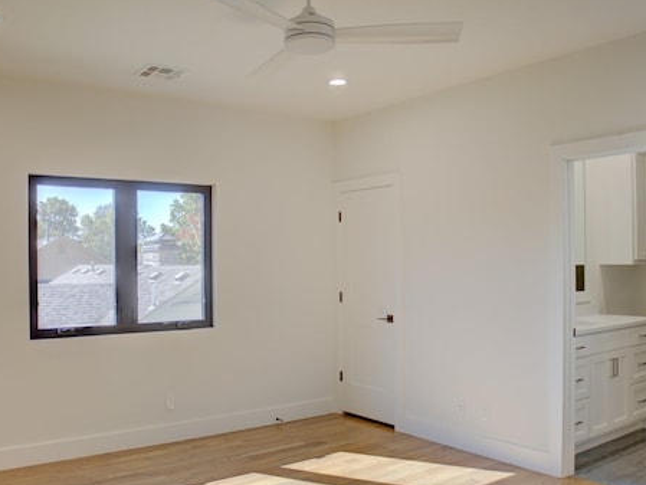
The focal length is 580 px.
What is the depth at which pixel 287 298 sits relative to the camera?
547 cm

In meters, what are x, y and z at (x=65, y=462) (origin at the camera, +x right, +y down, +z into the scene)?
(-1.91, 1.63, 4.12)

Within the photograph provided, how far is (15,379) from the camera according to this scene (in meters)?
4.04

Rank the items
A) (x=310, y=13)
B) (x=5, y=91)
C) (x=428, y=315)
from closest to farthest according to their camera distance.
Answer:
1. (x=310, y=13)
2. (x=5, y=91)
3. (x=428, y=315)

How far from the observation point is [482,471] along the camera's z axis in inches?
159

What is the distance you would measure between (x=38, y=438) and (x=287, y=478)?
1.88 metres

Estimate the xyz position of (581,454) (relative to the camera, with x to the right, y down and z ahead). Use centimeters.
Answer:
(195, 160, 443)

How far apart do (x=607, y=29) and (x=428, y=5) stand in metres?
1.20

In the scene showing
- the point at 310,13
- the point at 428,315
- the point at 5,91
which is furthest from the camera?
the point at 428,315

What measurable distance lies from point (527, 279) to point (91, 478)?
131 inches

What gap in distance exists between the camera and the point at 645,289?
5.98 m

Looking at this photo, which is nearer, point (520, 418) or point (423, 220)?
point (520, 418)

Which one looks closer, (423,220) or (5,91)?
(5,91)

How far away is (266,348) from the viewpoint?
530cm

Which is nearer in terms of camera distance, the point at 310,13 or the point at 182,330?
the point at 310,13

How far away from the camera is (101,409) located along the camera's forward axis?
4.38 metres

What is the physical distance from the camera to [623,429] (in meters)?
4.86

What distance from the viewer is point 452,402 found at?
183 inches

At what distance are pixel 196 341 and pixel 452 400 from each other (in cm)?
218

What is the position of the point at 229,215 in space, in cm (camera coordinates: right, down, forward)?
(-84, -24, 514)

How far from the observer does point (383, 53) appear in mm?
3884

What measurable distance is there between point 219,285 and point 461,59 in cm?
266

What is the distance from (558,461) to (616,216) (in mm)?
2623
